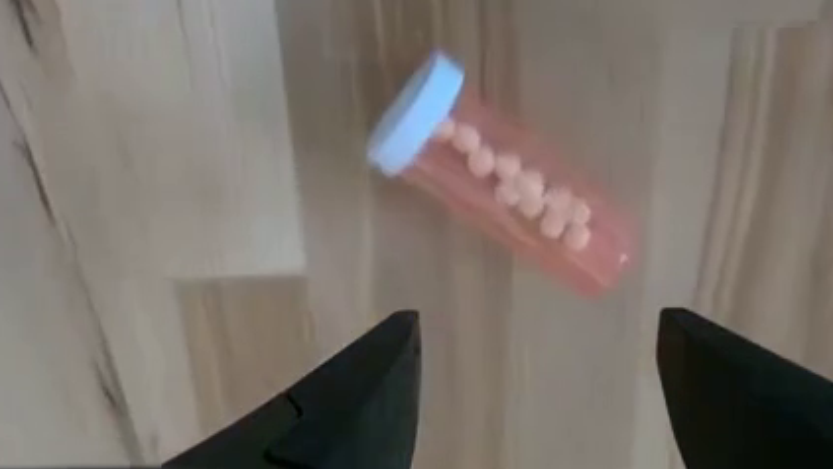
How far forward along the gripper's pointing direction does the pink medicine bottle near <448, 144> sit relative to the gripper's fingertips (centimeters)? 5.7 cm
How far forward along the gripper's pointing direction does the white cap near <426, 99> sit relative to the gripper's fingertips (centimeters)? 3.6 cm
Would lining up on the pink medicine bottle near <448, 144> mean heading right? no
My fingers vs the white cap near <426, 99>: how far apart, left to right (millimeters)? 24 mm left
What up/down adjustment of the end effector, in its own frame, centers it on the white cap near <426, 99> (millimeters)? 34 mm up
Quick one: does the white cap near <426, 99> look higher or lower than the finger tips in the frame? higher
